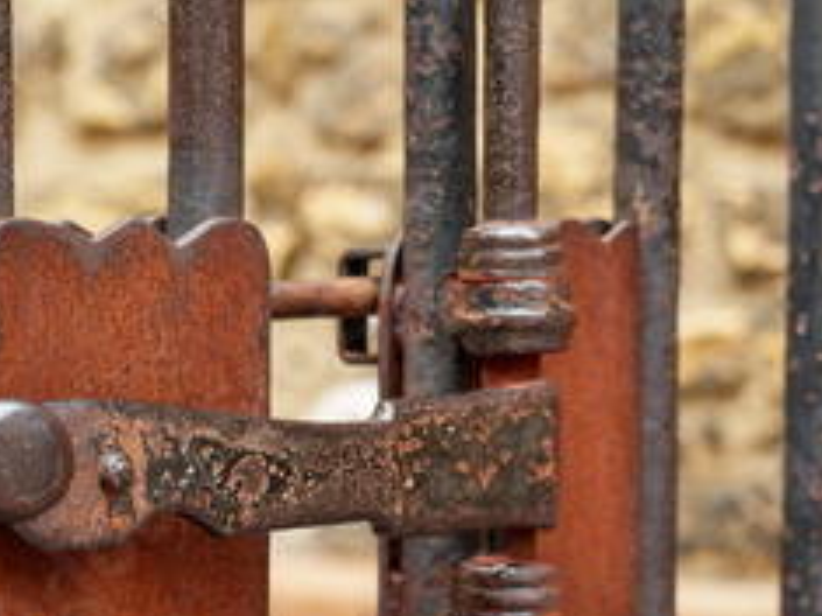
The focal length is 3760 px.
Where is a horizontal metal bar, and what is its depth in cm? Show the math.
Location: (327, 299)
Endpoints: (271, 302), (376, 295)
Span in the image = √((376 - 271)² + (302 - 295)²) = 105 px
Actual span ≈ 3.5 cm
Depth = focal length · actual span / span in the image = 3760 · 3.5 / 105 = 125.3 cm
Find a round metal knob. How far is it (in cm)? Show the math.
Location: (15, 460)
Endpoints: (8, 400), (19, 519)
Span in the image = √((19 - 8)² + (519 - 400)²) = 120 px
Actual span ≈ 3.3 cm
Depth = focal length · actual span / span in the image = 3760 · 3.3 / 120 = 103.4 cm
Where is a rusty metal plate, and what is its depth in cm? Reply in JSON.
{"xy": [162, 579], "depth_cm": 111.7}
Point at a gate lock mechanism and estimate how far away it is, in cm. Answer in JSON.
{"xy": [204, 474], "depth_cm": 109.0}
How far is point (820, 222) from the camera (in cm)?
139.3
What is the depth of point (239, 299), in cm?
113.9
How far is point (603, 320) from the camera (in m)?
1.273
